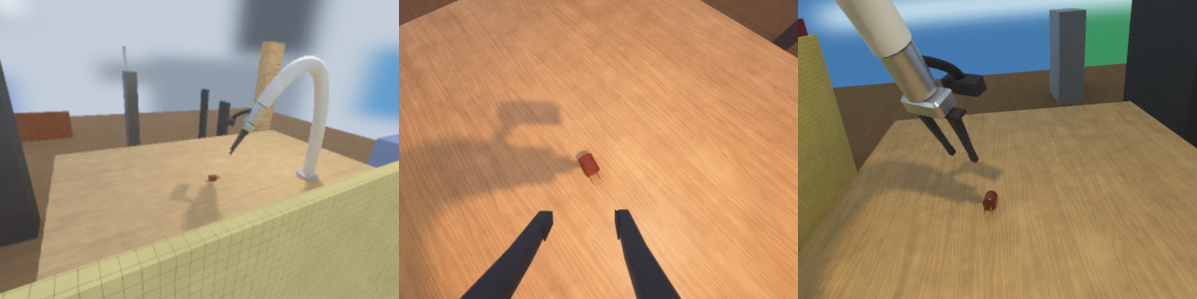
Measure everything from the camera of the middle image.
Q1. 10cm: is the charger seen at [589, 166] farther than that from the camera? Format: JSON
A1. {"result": true}

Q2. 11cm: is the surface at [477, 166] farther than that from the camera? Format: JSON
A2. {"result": true}

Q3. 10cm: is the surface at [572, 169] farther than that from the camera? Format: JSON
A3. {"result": true}

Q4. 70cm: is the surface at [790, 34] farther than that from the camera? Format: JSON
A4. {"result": true}

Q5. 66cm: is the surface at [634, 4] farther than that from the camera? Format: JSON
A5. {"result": false}

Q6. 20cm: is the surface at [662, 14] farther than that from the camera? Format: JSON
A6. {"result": true}

